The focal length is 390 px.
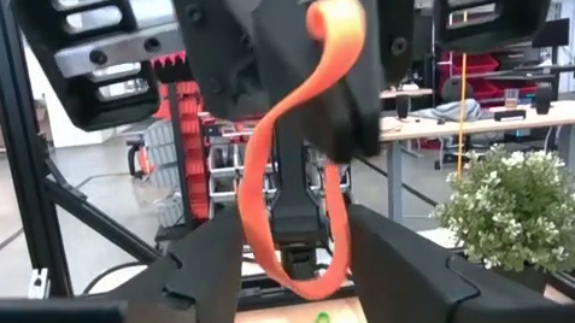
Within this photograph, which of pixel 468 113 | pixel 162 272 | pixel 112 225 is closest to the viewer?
pixel 162 272

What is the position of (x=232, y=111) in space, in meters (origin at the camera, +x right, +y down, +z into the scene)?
(-0.020, -0.017, 0.134)

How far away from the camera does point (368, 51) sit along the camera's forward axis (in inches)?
3.15

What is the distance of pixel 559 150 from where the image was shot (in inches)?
107.27

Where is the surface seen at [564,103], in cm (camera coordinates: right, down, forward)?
(191.9, -40.9, 285.2)

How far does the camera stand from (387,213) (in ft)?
9.575

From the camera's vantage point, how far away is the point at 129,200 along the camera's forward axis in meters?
3.550

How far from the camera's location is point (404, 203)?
315.5 cm

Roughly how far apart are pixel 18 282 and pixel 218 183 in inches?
53.31

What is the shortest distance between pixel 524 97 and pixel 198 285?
10.299ft

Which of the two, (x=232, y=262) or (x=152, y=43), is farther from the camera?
(x=152, y=43)

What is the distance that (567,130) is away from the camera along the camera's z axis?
8.670ft

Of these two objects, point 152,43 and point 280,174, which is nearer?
point 152,43

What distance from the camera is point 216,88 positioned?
0.425 feet

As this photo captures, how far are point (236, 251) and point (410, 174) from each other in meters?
3.931

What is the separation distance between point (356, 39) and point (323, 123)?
1.7 cm

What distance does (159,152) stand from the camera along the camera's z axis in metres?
2.636

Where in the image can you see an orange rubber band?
(256, 185)
